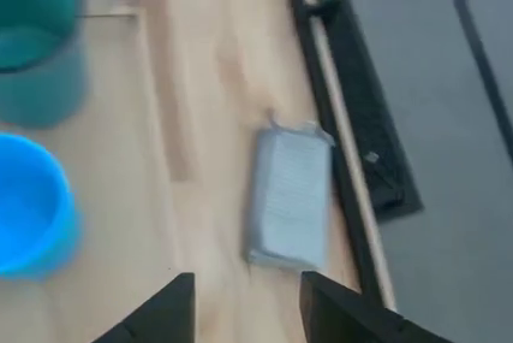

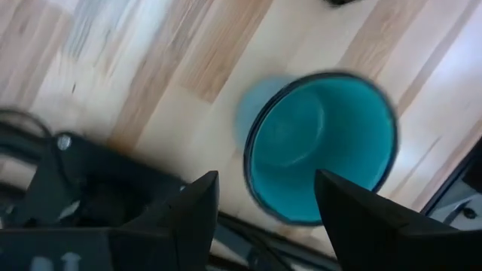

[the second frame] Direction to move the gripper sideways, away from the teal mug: left.
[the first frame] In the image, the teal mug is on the left.
